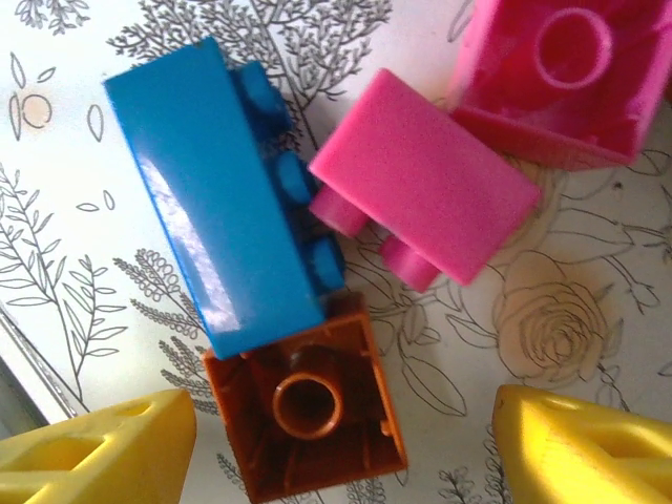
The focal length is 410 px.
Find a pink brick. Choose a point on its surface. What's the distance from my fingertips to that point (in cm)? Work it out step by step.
Where the fingertips would meet: at (344, 407), depth ≈ 9.3 cm
Pink brick: at (425, 189), depth ≈ 6.3 cm
Ahead = object depth - fingertip depth = 6.3 - 9.3 = -3.0 cm
Right of the fingertips ≈ 1.2 cm
Down from the fingertips ≈ -4.5 cm
Distance = √(ahead² + right² + down²) = √((-3.0)² + 1.2² + (-4.5)²) = 5.5 cm
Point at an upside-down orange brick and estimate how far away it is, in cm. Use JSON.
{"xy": [310, 415], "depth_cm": 9.0}
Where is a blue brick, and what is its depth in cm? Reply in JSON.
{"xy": [222, 201], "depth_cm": 6.4}
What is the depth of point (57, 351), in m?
0.100
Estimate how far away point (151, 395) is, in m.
0.084
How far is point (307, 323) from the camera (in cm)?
6.6
